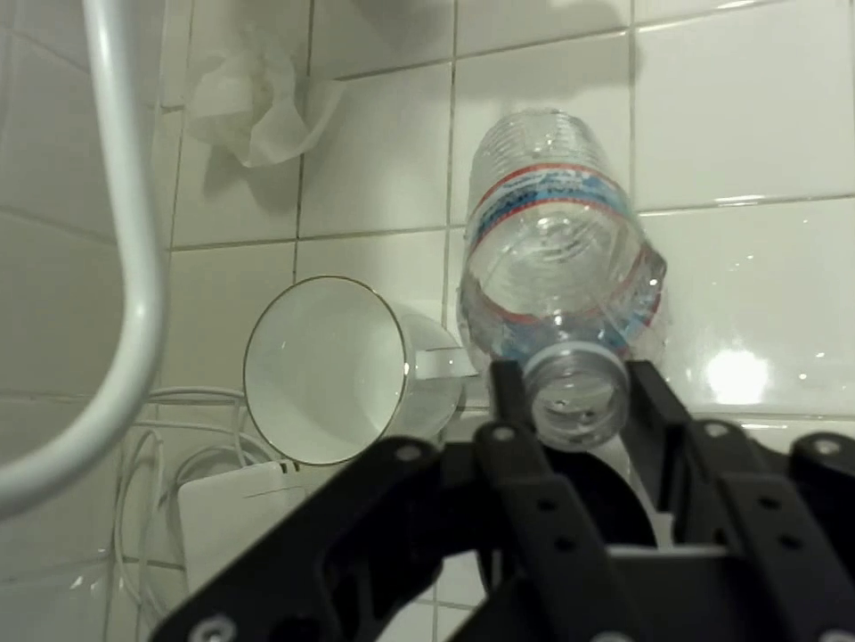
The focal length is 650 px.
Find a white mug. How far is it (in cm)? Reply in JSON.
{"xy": [357, 364], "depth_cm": 37.9}
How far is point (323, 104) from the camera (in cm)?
44.8
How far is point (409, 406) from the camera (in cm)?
30.1
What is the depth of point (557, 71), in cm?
39.0
